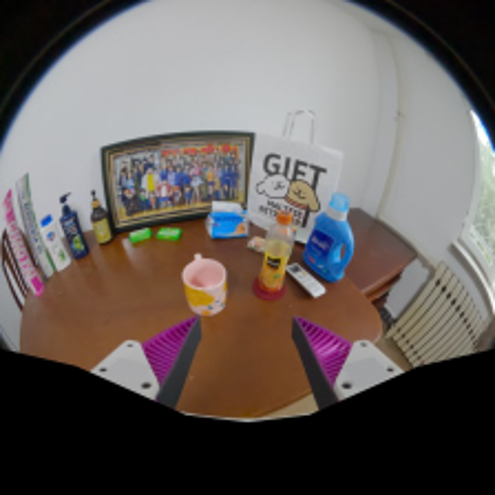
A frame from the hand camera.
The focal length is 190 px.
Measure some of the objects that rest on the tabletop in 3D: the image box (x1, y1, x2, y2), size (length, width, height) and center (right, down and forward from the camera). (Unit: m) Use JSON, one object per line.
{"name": "pink mug", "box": [181, 254, 228, 316], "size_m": [0.104, 0.099, 0.099], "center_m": [-0.095, 0.094, 0.427]}

